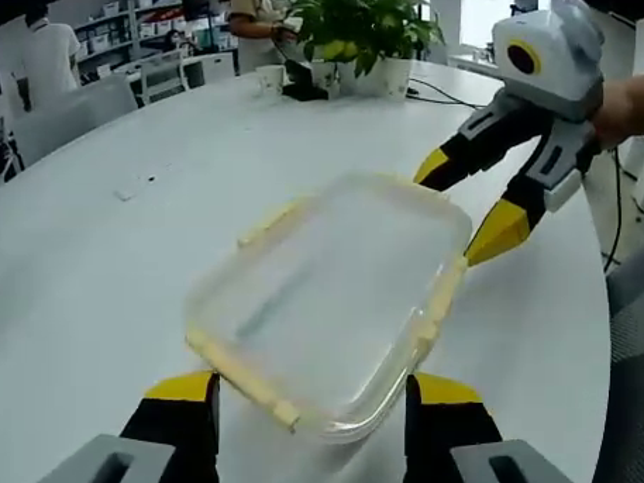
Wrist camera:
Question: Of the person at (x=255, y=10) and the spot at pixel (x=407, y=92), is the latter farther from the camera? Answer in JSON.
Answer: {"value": false}

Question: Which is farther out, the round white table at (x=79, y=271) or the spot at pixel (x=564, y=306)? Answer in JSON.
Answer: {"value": "round white table at (x=79, y=271)"}

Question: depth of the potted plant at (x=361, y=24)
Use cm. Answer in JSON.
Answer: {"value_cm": 54.3}

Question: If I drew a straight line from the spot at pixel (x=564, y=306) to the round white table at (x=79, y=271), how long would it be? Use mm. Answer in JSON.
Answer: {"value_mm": 480}

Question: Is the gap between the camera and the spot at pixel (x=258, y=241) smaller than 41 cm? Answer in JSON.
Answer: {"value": true}

